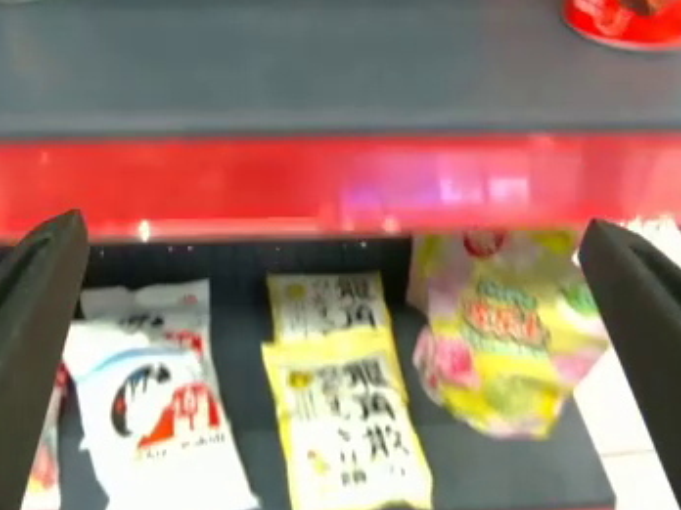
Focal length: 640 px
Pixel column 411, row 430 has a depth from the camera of 605 mm.
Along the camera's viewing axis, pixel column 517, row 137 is 273 mm out.
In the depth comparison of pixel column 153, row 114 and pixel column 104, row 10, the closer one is pixel column 153, row 114.
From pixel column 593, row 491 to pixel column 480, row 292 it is 217 mm.
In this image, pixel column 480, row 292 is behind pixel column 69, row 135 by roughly 314 mm.
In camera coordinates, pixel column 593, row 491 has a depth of 600 mm.
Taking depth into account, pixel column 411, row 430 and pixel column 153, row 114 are 434 mm apart.
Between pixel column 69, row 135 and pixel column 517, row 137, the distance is 183 mm.
